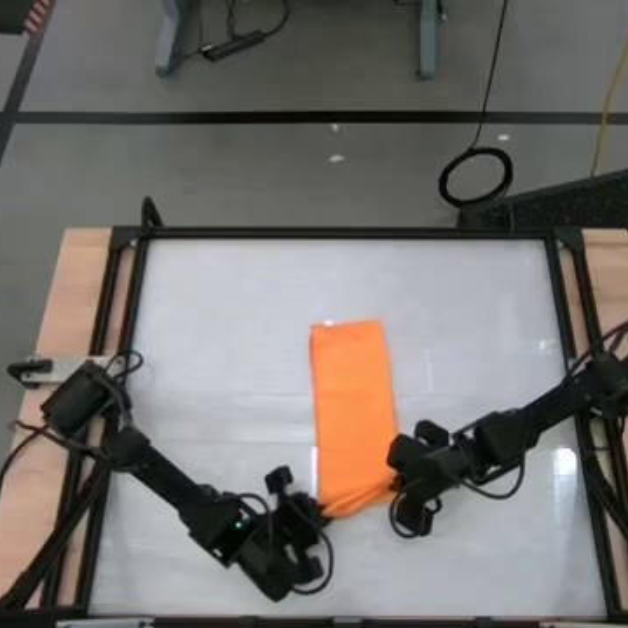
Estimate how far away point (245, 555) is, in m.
0.760
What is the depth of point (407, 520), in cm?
83.2
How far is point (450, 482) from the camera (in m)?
0.764
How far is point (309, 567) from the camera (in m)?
0.842
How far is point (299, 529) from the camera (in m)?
0.826
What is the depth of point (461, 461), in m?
0.773
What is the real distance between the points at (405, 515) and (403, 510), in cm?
0.9
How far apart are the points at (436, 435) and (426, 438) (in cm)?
2.5
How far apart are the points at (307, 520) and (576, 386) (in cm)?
42.5
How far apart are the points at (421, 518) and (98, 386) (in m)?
0.503
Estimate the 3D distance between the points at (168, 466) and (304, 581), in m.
0.305
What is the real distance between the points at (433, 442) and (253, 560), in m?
0.349
